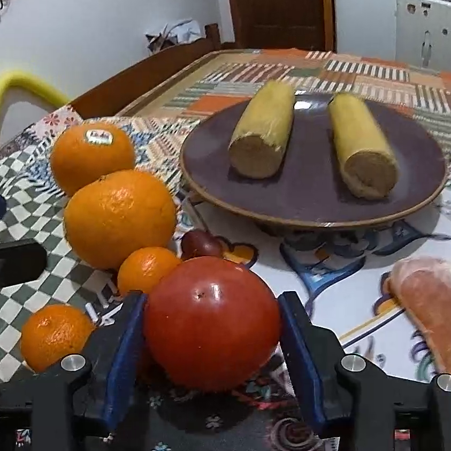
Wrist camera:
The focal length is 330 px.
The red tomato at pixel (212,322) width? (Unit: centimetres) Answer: 4.4 cm
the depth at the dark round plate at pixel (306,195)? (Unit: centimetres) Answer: 20.4 cm.
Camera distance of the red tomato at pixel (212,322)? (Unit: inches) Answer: 3.7 in from the camera.
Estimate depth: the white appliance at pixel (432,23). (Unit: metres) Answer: About 1.105 m.
